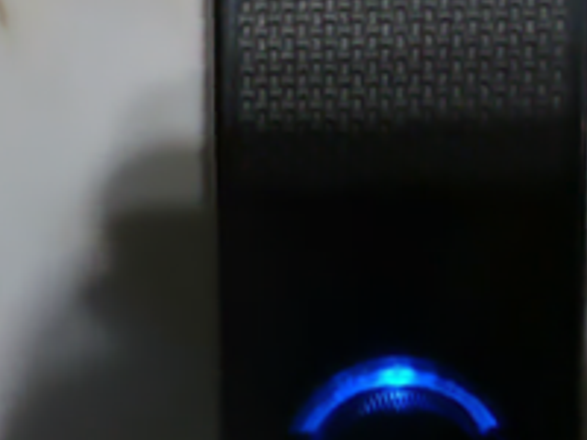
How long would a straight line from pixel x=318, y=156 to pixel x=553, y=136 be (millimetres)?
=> 37
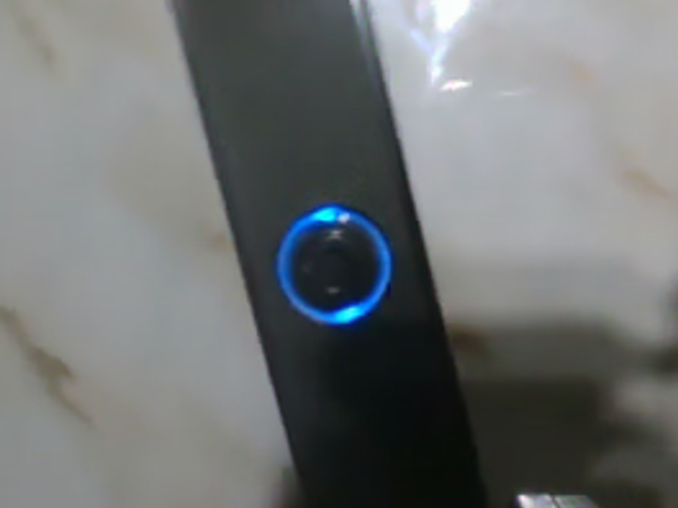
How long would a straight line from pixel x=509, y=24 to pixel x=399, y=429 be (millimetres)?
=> 149
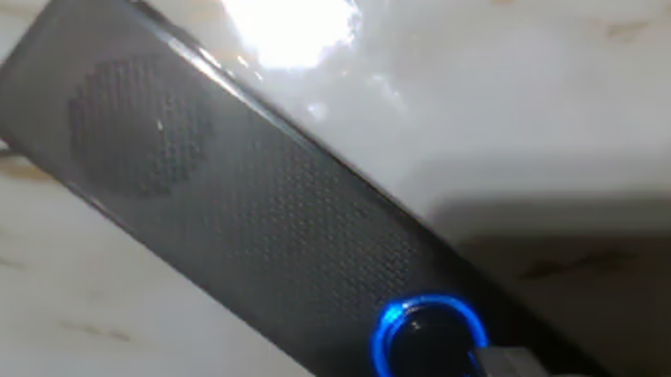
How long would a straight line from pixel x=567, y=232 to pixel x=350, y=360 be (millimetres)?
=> 101
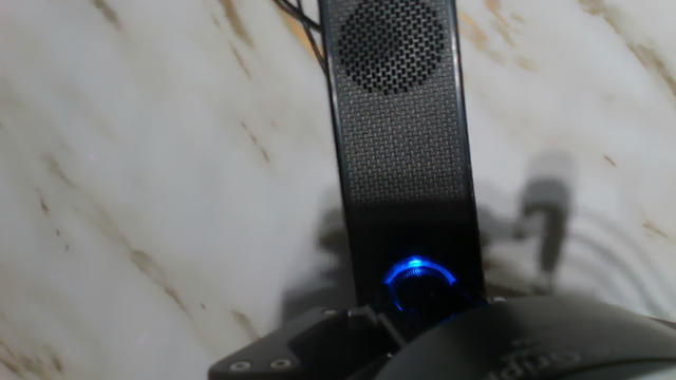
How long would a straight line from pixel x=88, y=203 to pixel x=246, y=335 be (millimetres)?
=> 122
